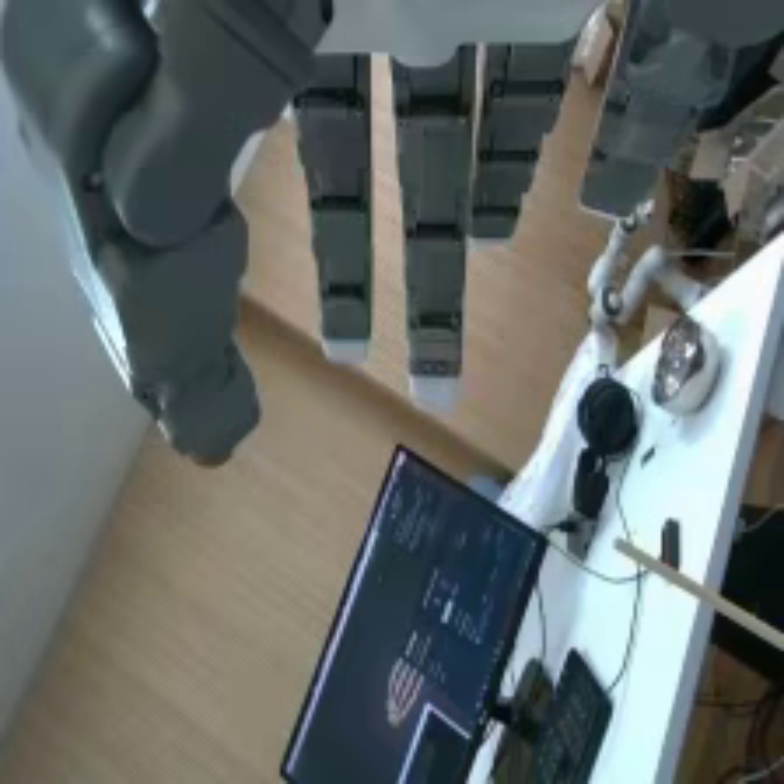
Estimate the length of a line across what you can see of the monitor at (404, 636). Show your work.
Actual size ~ 32.5 cm
Edges: (337, 612), (501, 671)
Size in pixels = sqrt((501 - 337)**2 + (671 - 612)**2) = 174 px
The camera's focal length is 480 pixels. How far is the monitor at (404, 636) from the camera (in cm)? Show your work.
Depth = focal length * actual size / size in pixels = 480 * 32.5 / 174 = 89.7 cm
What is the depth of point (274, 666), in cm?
244.9
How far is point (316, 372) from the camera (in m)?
2.717
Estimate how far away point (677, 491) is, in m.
0.683
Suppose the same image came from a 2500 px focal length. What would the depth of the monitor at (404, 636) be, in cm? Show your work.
Depth = focal length * actual size / size in pixels = 2500 * 32.5 / 174 = 467.0 cm
